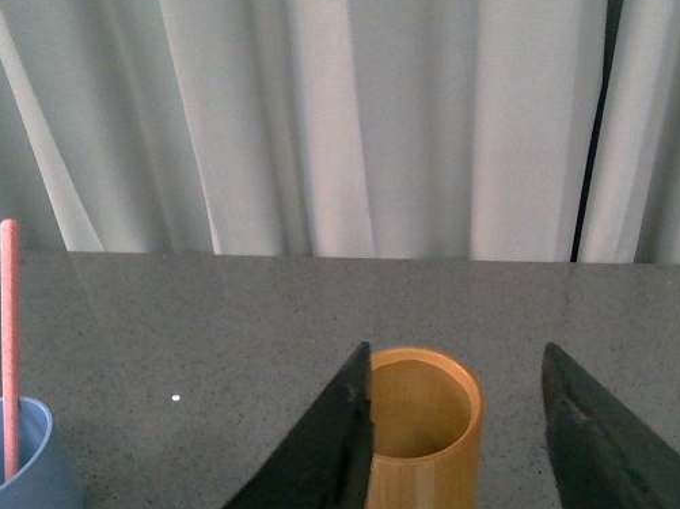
please estimate depth for the bamboo holder seen at (426, 398)
[cm] Return JSON.
Answer:
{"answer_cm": 32.6}
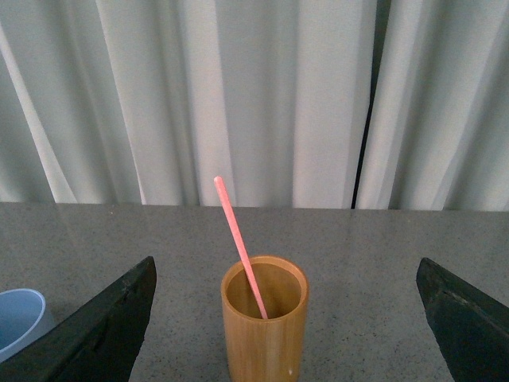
please estimate depth for the pink chopstick seen at (218, 181)
[cm] Return JSON.
Answer:
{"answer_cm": 29.6}
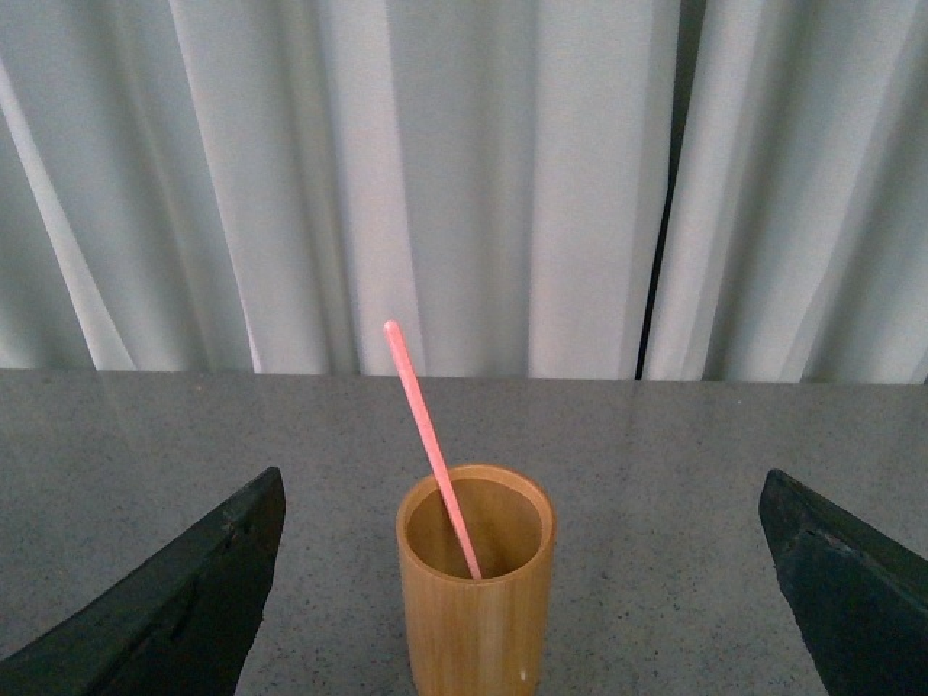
please estimate depth for the pink chopstick seen at (395, 334)
[cm] Return JSON.
Answer:
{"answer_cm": 29.9}
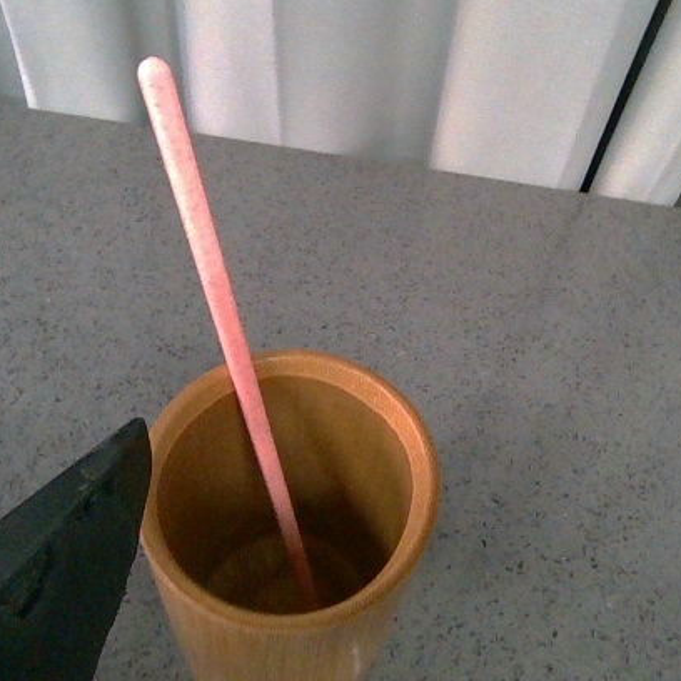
please estimate depth for the pink chopstick seen at (154, 75)
[cm] Return JSON.
Answer:
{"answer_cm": 15.6}
